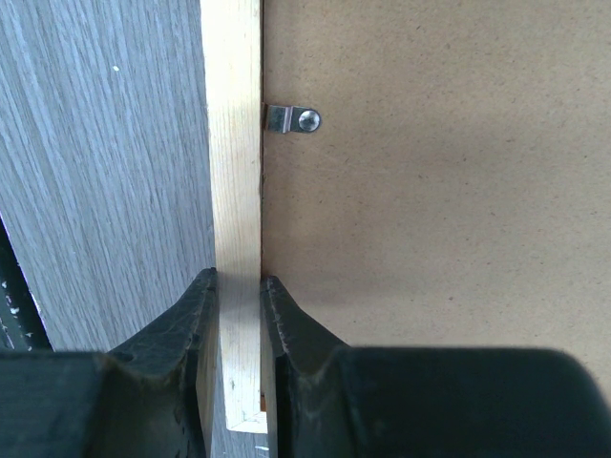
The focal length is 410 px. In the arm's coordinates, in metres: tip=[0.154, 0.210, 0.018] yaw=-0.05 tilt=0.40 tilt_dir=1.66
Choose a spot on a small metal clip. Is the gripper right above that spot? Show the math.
Small metal clip: at (284, 118)
Where the gripper would land: (239, 284)
Error right in the picture ≈ 0.014 m
Error up in the picture ≈ 0.059 m
Picture right, in the arm's axes = (cos(yaw), sin(yaw)) = (cos(-0.05), sin(-0.05)) = (0.999, -0.050)
Picture up, in the arm's axes = (-sin(yaw), cos(yaw)) = (0.050, 0.999)
Move = error right × picture right + error up × picture up = 0.014 × (0.999, -0.050) + 0.059 × (0.050, 0.999) = (0.017, 0.058) m
Target = tip + move = (0.154, 0.210) + (0.017, 0.058) = (0.171, 0.268) m
Distance to move = √(0.017² + 0.058²) = 0.060 m
Lined up (within 0.02 m)? 0.060 ≥ 0.02, so no
